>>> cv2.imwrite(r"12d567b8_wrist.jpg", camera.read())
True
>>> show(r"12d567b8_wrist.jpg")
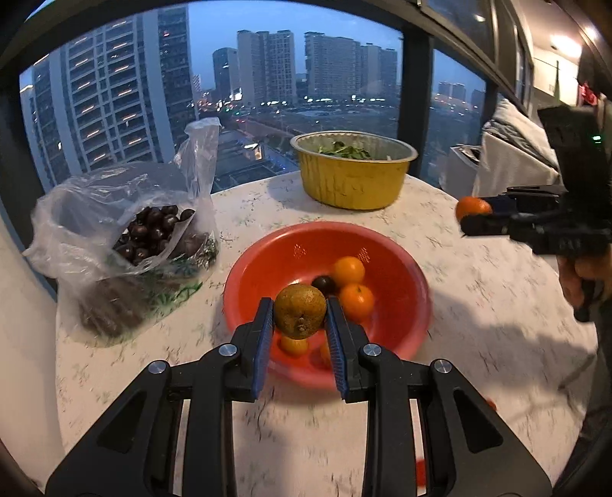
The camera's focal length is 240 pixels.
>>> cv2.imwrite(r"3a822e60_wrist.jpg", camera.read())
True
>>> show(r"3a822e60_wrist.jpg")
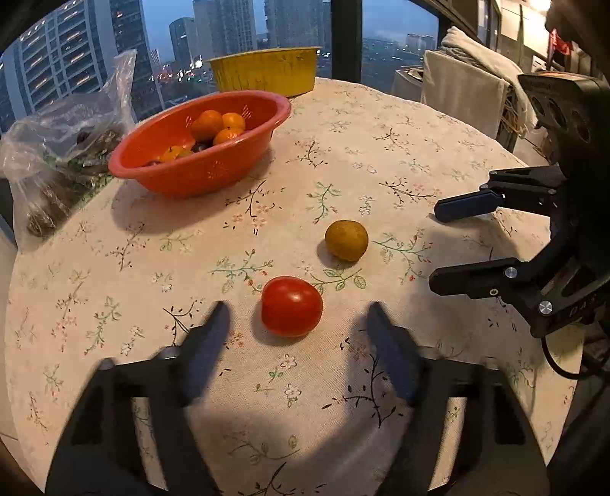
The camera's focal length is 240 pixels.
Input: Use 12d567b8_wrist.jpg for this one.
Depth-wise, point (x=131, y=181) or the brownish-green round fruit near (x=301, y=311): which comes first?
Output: the brownish-green round fruit near (x=301, y=311)
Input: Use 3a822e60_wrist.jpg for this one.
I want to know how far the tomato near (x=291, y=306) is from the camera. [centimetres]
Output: 10.7 cm
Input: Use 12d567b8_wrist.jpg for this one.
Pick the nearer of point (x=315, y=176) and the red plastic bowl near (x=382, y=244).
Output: the red plastic bowl near (x=382, y=244)
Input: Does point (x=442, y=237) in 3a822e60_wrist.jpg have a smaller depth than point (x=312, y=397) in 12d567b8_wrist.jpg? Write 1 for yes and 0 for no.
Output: 1
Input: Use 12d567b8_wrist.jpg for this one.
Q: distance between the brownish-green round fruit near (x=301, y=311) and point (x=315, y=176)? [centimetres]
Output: 33.2 cm
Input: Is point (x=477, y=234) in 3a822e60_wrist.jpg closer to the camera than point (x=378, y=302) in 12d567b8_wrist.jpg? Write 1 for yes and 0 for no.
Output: 1
